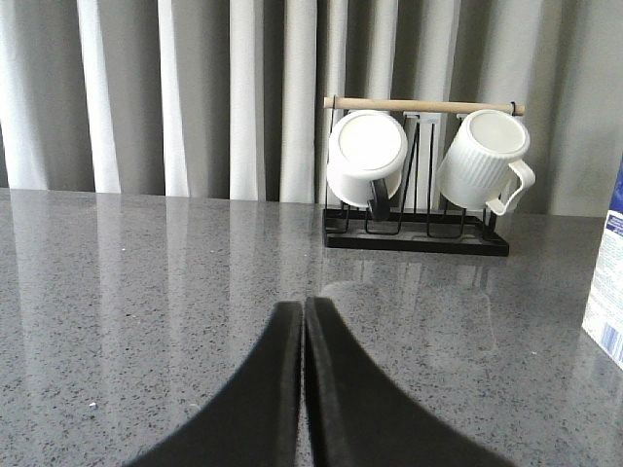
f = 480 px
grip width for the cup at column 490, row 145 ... 3.8 inches
